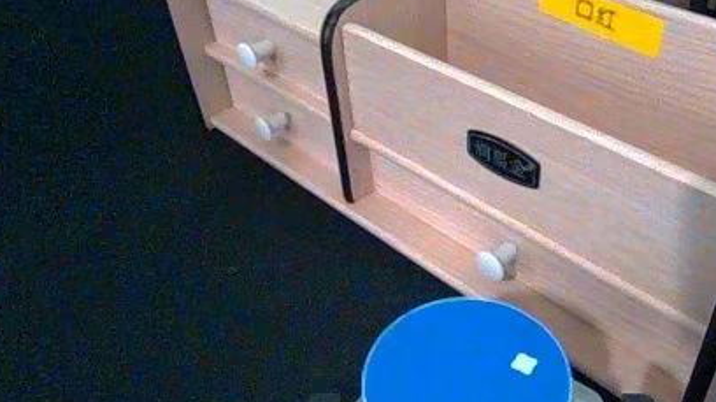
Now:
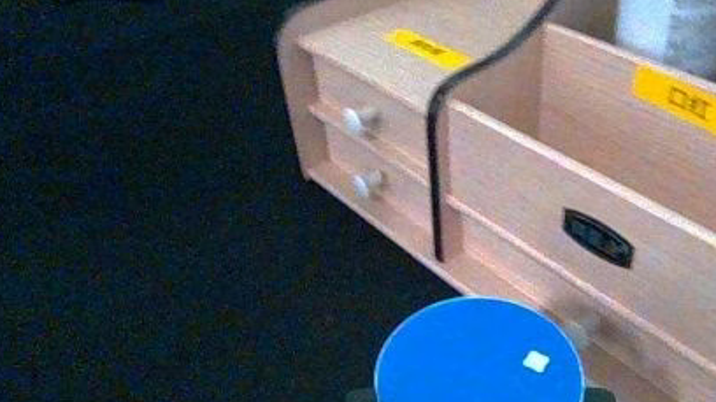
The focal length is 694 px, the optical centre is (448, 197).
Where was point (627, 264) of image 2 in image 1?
[534, 183]
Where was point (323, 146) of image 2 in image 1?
[225, 91]
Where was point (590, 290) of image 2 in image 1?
[503, 218]
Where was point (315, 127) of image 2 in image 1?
[213, 70]
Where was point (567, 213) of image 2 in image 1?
[471, 134]
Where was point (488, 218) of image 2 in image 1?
[396, 151]
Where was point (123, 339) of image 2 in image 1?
[8, 305]
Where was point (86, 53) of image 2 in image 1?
out of view
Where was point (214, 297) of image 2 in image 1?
[110, 255]
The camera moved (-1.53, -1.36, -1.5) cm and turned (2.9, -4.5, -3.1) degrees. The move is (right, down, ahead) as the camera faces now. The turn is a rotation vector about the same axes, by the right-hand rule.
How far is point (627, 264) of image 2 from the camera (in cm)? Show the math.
In image 1: (534, 183)
Lens distortion: small
With the camera's turn undone = (534, 183) rotated by (-2.9, 4.5, 3.1) degrees = (590, 224)
Parallax in y = 224 - 264 = -40 px
Pixels from centre = 224 - 197 = 27 px
Depth = (focal length * move down - pixels from centre * move ahead) / parallax = (694 * (-1.36) - 27 * (-1.5)) / (-40) = (-943.84 - (-40.5)) / (-40) = -903.34 / (-40) = 22.6 cm
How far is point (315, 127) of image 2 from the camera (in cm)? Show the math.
In image 1: (213, 70)
Lens distortion: small
With the camera's turn undone = (213, 70) rotated by (-2.9, 4.5, 3.1) degrees = (280, 98)
Parallax in x = 280 - 315 = -35 px
Pixels from centre = 280 - 448 = -168 px
Depth = (focal length * move right - pixels from centre * move ahead) / parallax = (694 * (-1.53) - (-168) * (-1.5)) / (-35) = (-1061.82 - 252) / (-35) = -1313.82 / (-35) = 37.5 cm
